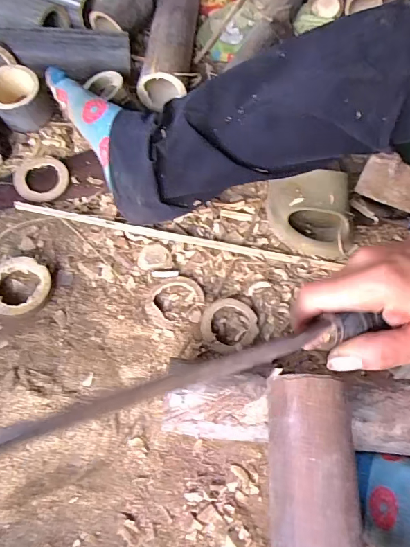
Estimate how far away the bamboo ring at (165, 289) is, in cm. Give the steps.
Edges: (145, 304), (204, 304)
True span ≈ 7.2 cm
Span in pixels = 204 - 145 = 59 px
Focal length ≈ 400 px
Depth = focal length * true span / span in pixels = 400 * 7.2 / 59 = 48.8 cm
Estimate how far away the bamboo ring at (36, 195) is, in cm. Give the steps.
Edges: (12, 179), (70, 179)
True span ≈ 7.9 cm
Span in pixels = 70 - 12 = 58 px
Depth = focal length * true span / span in pixels = 400 * 7.9 / 58 = 54.5 cm
